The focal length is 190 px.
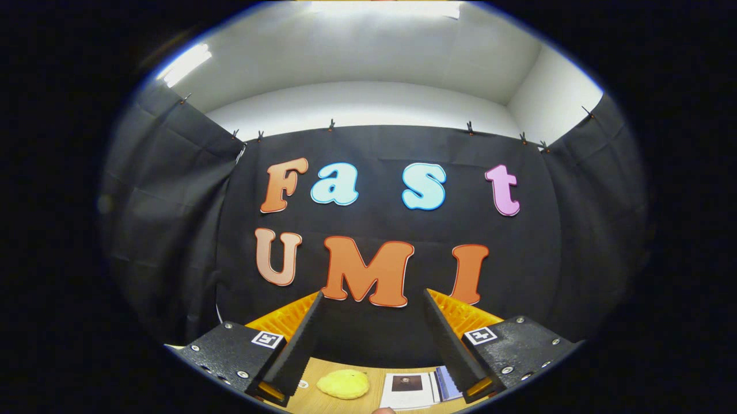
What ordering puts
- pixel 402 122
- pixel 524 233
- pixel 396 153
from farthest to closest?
pixel 402 122
pixel 396 153
pixel 524 233

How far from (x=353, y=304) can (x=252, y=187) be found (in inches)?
39.68

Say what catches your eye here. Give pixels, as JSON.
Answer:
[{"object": "white printed sheet", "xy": [410, 390]}, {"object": "wooden table", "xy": [377, 374]}]

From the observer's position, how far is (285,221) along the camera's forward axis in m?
0.90

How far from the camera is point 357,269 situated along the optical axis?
0.75 meters

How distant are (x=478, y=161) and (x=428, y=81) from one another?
171.0 cm

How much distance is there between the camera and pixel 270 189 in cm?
99.2

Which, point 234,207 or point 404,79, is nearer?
point 234,207

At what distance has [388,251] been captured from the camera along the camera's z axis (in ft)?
2.50

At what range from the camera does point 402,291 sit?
69.6 centimetres

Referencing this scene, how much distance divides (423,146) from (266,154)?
3.423ft

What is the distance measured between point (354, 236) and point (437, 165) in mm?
574

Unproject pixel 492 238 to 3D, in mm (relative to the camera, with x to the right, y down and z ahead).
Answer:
(535, 126, 727)

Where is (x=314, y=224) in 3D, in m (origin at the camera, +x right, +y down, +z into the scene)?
(-0.282, 0.055, 0.867)

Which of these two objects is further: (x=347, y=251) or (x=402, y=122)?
(x=402, y=122)

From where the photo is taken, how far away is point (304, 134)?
1132 mm

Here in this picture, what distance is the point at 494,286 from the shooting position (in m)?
0.65

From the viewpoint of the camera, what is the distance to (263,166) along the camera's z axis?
108.1 centimetres
